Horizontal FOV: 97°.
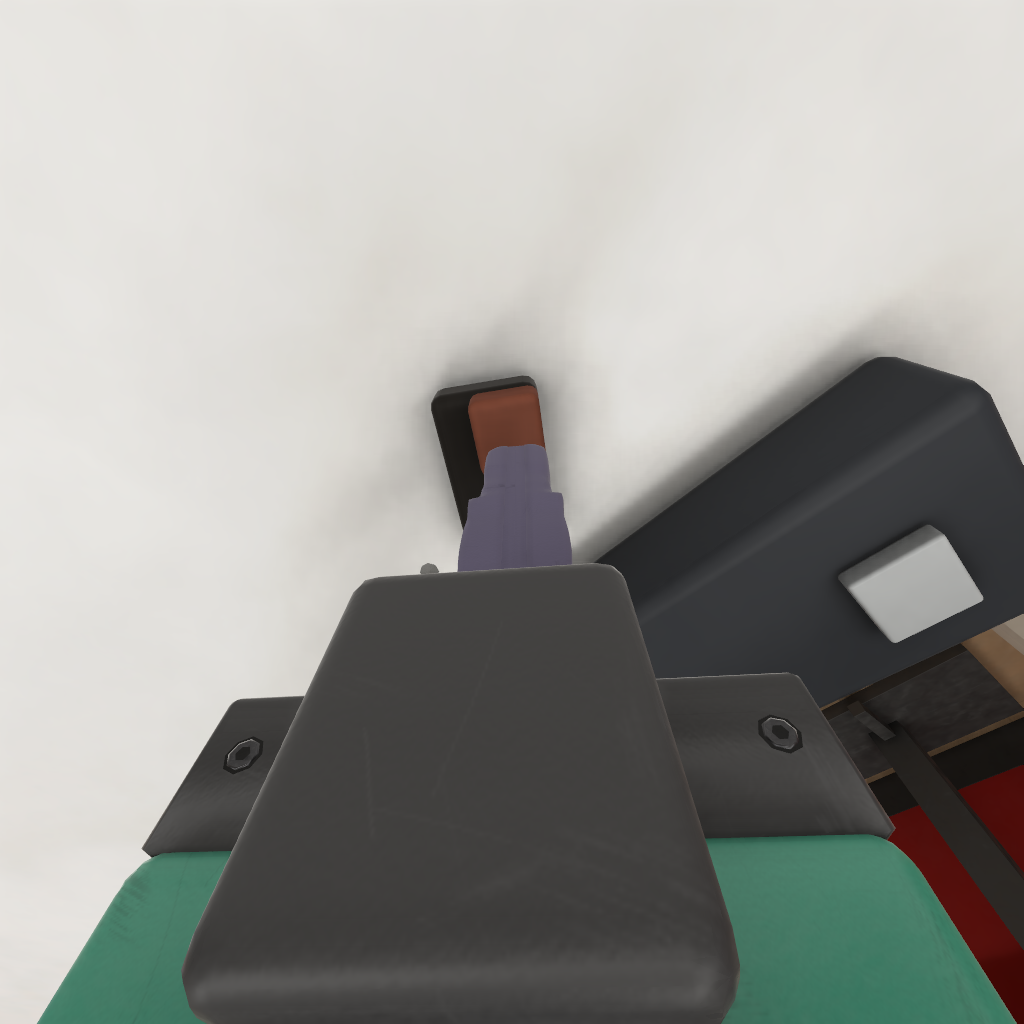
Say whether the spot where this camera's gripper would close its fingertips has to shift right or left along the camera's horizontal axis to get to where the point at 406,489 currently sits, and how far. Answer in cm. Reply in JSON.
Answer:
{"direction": "left", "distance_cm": 6.1}

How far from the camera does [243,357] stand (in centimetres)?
21.2

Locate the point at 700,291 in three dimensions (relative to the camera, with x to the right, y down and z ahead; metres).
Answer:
(0.083, -0.097, 0.197)

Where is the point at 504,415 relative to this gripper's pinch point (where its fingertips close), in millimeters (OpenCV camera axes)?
(-5, -23, 17)

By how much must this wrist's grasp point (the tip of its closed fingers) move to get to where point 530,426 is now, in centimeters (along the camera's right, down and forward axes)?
(0.5, -1.9, 2.0)

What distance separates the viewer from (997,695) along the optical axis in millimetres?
1440

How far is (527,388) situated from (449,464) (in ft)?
0.18

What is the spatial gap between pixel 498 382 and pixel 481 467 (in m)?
0.04

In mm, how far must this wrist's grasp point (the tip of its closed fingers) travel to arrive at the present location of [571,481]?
84

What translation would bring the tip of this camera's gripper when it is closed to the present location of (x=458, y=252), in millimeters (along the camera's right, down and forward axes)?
(-25, -92, 22)

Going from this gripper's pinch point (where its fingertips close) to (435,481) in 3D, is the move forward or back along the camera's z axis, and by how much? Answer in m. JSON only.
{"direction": "forward", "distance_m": 0.078}

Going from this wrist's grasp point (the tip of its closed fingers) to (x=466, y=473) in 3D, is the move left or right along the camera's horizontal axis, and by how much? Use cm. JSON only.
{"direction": "left", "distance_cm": 2.4}

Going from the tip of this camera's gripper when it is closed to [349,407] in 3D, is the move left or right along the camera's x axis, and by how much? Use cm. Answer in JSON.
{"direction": "left", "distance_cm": 8.4}

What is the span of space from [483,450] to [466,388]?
34mm

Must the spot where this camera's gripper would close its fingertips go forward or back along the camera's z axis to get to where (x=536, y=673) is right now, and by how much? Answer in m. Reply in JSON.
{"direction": "back", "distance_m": 0.129}

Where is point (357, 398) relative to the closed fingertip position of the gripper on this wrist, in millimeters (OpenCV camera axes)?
(-79, -39, 54)

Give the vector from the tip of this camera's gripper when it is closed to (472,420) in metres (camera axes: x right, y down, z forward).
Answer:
(-0.019, -0.021, 0.019)

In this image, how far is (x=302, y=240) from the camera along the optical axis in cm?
18.7

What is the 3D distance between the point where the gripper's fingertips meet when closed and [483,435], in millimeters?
30

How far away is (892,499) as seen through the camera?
0.18 meters
